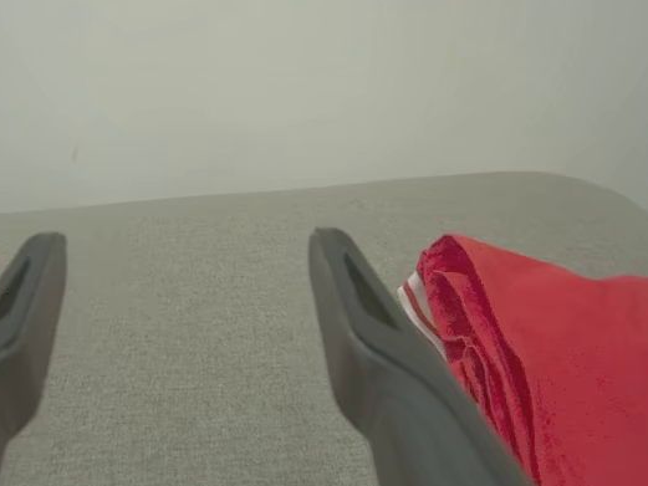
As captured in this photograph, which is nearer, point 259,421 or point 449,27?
point 259,421

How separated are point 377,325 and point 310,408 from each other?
195mm

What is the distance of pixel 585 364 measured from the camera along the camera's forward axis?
258 millimetres

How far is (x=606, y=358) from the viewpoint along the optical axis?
0.26 metres

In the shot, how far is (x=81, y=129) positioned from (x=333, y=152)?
0.902ft

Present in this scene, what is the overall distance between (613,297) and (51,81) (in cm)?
53.5

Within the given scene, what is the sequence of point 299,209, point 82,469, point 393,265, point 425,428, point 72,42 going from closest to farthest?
1. point 425,428
2. point 82,469
3. point 393,265
4. point 299,209
5. point 72,42

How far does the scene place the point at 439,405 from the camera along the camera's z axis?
78mm

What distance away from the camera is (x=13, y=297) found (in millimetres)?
87

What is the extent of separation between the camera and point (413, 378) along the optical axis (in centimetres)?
8.2

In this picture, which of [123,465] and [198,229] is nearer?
[123,465]

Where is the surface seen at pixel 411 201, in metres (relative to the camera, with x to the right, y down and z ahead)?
(0.065, -0.032, 0.486)

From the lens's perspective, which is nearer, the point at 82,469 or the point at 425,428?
the point at 425,428

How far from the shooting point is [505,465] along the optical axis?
7.1 cm

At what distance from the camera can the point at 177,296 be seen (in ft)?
1.14

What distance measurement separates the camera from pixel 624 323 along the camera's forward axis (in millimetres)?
283

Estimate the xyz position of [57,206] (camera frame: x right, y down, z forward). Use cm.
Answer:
(-29.8, -4.1, 64.2)

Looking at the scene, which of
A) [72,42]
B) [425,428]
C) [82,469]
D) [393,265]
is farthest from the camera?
[72,42]

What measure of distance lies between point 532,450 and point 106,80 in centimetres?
53.1

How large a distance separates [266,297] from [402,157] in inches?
15.05

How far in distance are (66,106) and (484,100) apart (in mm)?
442

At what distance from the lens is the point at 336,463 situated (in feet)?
0.83

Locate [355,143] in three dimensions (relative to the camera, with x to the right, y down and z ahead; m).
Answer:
(0.032, -0.109, 0.675)
